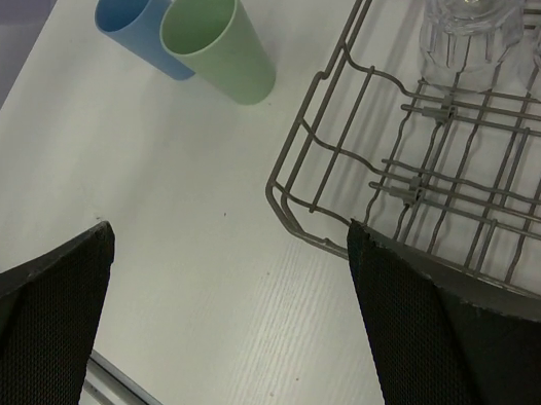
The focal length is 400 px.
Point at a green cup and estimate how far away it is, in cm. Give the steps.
Position in the image: (207, 30)
Edge pixels: (184, 64), (253, 29)
Size in the image = sqrt((253 - 184)^2 + (64 - 29)^2) = 77 px
Physical size ≈ 7.6 cm
Distance = focal length * physical size / size in the image = 400 * 7.6 / 77 = 39.5 cm
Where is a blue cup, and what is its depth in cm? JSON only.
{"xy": [131, 7], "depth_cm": 49.4}
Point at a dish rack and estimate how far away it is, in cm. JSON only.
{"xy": [452, 174], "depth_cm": 35.0}
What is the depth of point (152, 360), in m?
0.433
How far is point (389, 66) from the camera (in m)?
0.412
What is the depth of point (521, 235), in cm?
31.0
